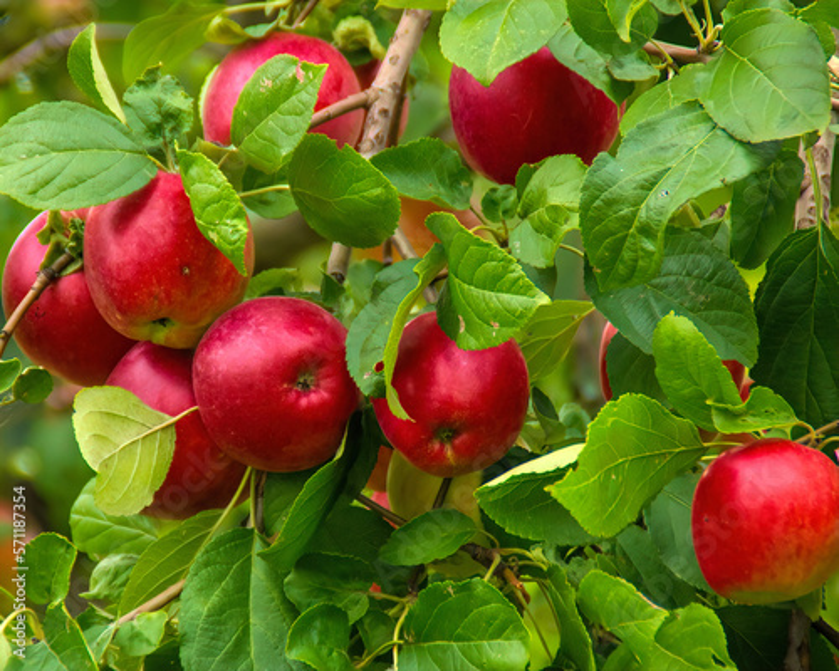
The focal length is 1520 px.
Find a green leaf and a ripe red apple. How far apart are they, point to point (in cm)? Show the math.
Green leaf: pixel (655, 188), depth ≈ 57.6 cm
Ripe red apple: pixel (192, 436), depth ≈ 66.3 cm
Offset in the image plane ≈ 21.3 cm
Depth offset = 66.3 - 57.6 = 8.7 cm
Straight-line distance = √(offset in the image plane² + depth offset²) = √(21.3² + 8.7²) = 23.0 cm
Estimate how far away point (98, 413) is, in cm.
63.6
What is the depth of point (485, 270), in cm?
56.1
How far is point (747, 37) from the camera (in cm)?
58.8
